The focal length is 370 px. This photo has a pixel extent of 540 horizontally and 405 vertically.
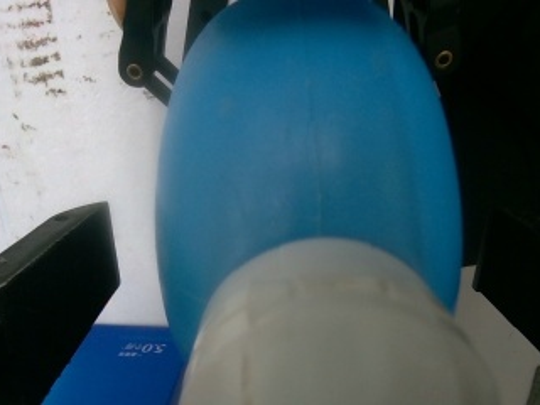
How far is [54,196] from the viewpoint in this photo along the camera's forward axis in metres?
0.278

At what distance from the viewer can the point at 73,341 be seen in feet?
0.254

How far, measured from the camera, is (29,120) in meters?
0.261

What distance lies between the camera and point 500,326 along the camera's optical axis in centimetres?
32.4

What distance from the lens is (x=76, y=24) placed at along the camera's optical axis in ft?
0.790

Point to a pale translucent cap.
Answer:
[328,329]

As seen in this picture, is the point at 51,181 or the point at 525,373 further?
the point at 525,373

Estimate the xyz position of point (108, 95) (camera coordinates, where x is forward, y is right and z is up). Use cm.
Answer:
(25.4, -11.4, 7.6)

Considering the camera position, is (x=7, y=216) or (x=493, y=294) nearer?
(x=493, y=294)

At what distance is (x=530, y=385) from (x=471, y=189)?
18.7cm

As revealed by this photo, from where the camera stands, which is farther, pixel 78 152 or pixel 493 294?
pixel 78 152

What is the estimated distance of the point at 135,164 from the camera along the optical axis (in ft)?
0.880

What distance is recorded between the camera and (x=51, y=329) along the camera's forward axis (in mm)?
70

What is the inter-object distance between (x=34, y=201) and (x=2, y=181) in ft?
0.093

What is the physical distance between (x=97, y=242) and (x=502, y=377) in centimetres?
38.8

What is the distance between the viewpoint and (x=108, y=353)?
0.276 meters

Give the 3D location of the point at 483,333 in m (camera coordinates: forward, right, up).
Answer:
(0.327, 0.188, -0.115)

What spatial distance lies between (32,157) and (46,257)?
24.8cm
